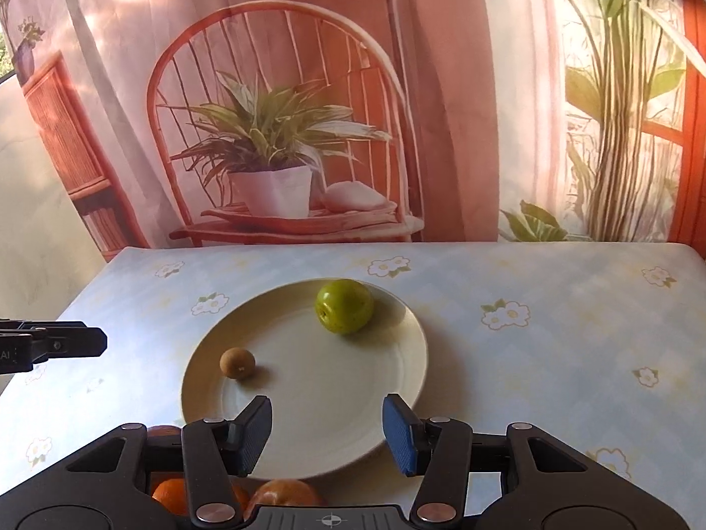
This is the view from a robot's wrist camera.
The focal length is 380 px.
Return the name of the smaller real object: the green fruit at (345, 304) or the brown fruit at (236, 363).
brown fruit
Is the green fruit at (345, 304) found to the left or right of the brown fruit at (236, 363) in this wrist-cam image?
right
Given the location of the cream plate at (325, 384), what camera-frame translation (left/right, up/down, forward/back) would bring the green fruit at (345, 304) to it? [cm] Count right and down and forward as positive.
-1.6, 6.3, -1.4
